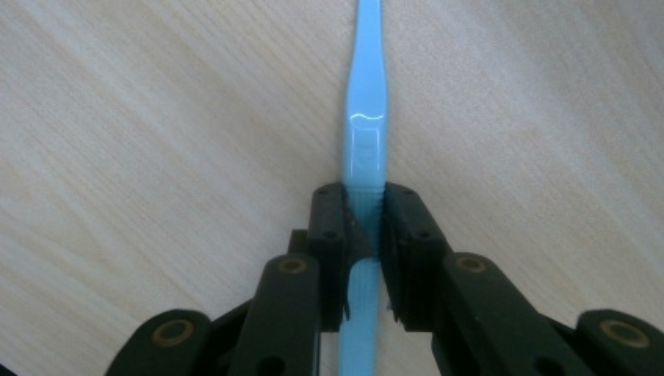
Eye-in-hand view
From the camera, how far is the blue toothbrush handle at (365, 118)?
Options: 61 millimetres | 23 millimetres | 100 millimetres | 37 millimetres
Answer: 100 millimetres
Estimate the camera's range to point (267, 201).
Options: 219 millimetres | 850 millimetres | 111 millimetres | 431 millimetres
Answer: 111 millimetres
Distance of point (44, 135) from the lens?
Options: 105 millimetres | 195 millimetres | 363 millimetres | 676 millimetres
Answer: 105 millimetres
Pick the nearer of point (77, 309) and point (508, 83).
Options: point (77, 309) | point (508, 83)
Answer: point (508, 83)
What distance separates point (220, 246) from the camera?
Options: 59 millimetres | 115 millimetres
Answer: 115 millimetres
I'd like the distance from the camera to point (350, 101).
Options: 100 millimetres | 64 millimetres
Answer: 100 millimetres
